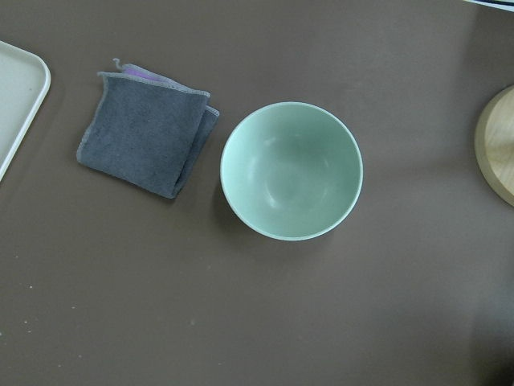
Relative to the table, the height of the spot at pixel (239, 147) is 3.7 centimeters.
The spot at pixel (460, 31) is 0.0 centimeters above the table.
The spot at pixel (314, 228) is 2.9 centimeters above the table.
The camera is 39.3 centimeters above the table.
